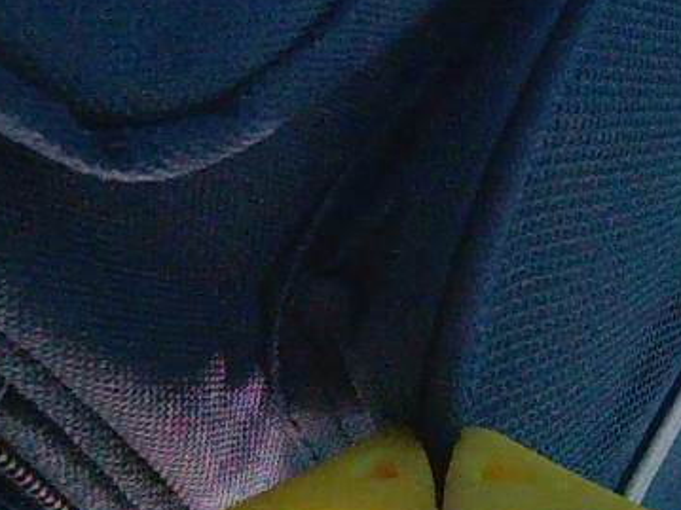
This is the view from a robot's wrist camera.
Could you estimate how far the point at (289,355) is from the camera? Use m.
0.113m
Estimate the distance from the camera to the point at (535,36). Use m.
0.097m
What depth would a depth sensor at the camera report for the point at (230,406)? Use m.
0.109m
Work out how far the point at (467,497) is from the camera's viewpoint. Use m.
0.073m
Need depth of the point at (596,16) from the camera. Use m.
0.098m
